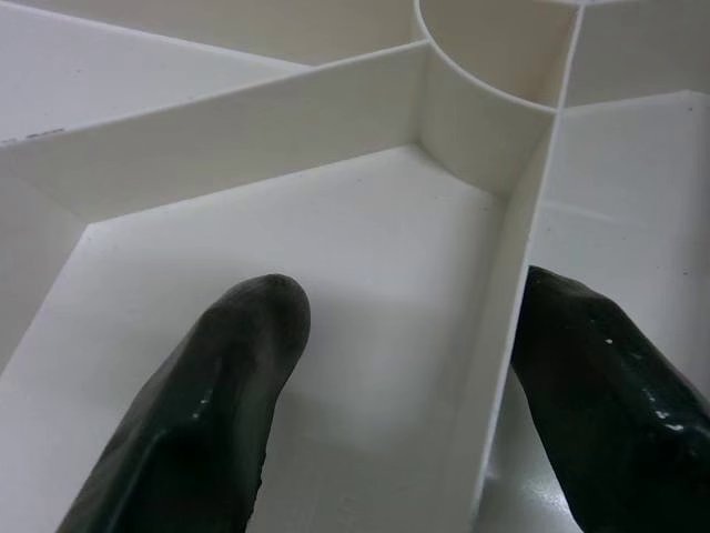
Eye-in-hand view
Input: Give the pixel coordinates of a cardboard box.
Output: no cardboard box visible
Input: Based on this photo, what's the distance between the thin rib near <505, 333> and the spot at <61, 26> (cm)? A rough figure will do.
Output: 19
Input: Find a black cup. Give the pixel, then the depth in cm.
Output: not in the image
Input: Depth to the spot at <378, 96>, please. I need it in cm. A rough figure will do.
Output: 11
